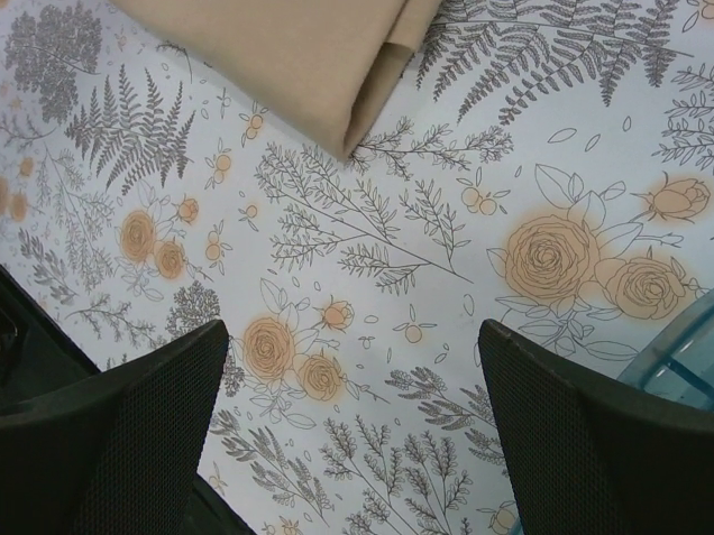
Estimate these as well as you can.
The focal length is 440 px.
Operator: How far from the camera would you say point (x=420, y=250) is, in cm?
Robot: From the lens, point (x=420, y=250) is about 23.4 centimetres away.
Operator: distance from point (x=420, y=250) to point (x=110, y=268), in cm?
Robot: Between point (x=420, y=250) and point (x=110, y=268), the distance is 25.8 centimetres.
Operator: Less than 20 centimetres from the camera: is that where point (x=565, y=490) is?
Robot: Yep.
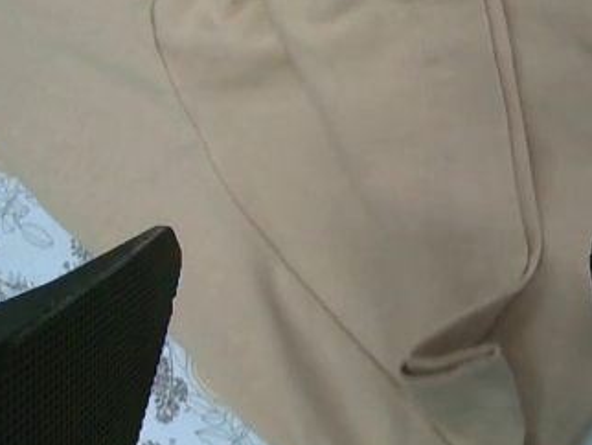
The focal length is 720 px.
Operator: How far from the camera would you say point (x=341, y=238) is, in cm?
Robot: From the lens, point (x=341, y=238) is about 25.3 centimetres away.
Operator: distance from point (x=204, y=195) to point (x=550, y=324), in cm?
Robot: Between point (x=204, y=195) and point (x=550, y=324), the distance is 13.6 centimetres.
Operator: Less than 40 centimetres from the camera: is that where point (x=550, y=324) is?
Robot: Yep.
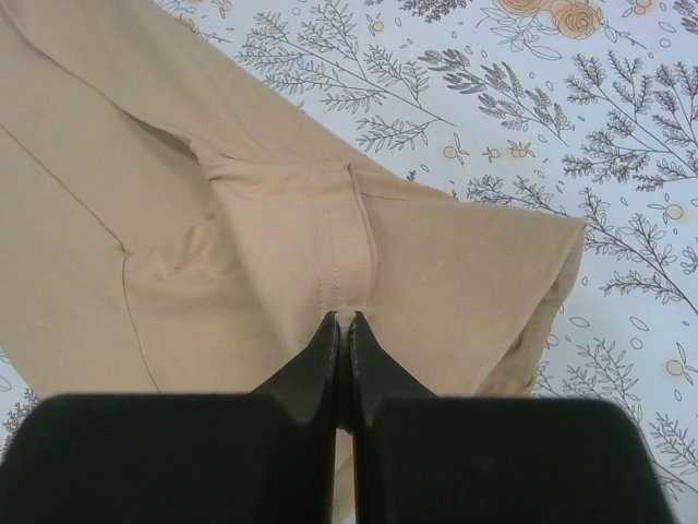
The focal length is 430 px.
Operator: How far from the camera would you say point (x=45, y=219) is, in cm?
Robot: From the lens, point (x=45, y=219) is about 30.6 centimetres away.
Operator: distance from point (x=45, y=219) to point (x=45, y=264), in cm?
Robot: Between point (x=45, y=219) and point (x=45, y=264), the distance is 3.3 centimetres.
Operator: Less than 37 centimetres from the camera: is that where point (x=657, y=290) is?
Robot: Yep.
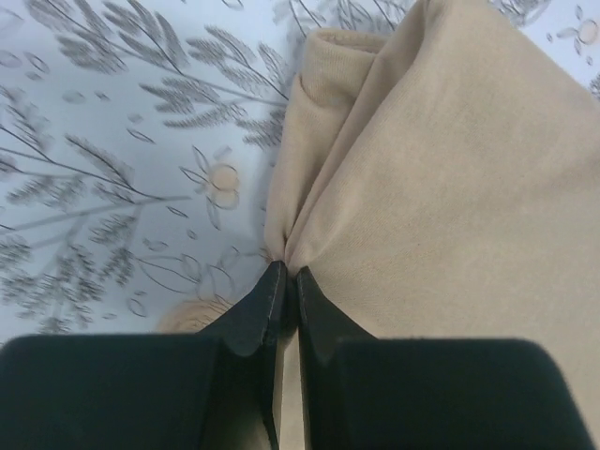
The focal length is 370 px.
Operator: How far from the camera would you say point (x=593, y=216) is, in cm?
Robot: From the lens, point (x=593, y=216) is about 17.4 centimetres away.
Operator: distance from point (x=588, y=141) to point (x=446, y=99), in cm?
Robot: Between point (x=588, y=141) and point (x=446, y=99), the distance is 7.5 centimetres.
Operator: Less than 9 centimetres from the camera: is that where point (x=446, y=99) is?
Robot: Nope.
